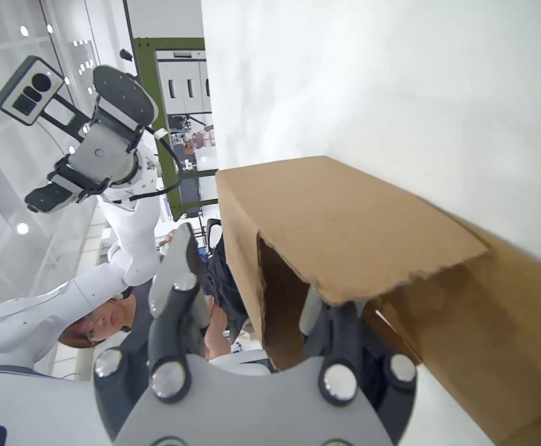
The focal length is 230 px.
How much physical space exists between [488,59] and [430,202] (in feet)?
0.167

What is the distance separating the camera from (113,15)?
12.108 feet

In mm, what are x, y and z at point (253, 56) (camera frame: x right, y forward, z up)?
(-18, 228, 175)

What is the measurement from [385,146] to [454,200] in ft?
0.132

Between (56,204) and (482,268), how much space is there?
0.306 metres

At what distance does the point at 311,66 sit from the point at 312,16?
0.090 feet

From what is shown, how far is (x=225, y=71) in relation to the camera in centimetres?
33.6

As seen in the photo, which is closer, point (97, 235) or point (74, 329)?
point (74, 329)

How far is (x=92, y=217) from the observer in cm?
495.3

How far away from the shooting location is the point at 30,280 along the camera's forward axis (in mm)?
3453

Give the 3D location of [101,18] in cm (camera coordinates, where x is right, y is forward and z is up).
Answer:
(-312.5, 369.3, 377.2)

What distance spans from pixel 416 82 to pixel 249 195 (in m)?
0.083

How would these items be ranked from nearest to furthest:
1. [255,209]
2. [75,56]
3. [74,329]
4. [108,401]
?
[108,401] < [255,209] < [74,329] < [75,56]

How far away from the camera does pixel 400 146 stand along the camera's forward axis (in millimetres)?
100

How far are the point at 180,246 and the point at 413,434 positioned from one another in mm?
177

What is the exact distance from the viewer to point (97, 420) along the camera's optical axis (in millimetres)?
323

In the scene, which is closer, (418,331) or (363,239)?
(363,239)

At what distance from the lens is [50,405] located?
31.2cm

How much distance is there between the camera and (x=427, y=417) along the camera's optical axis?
0.373ft

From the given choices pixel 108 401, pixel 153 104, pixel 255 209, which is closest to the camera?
pixel 108 401

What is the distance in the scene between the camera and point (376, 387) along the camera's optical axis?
0.069 m

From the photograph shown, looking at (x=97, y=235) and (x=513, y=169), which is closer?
(x=513, y=169)

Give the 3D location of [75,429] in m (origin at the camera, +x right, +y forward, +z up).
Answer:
(-0.297, 0.302, -0.316)
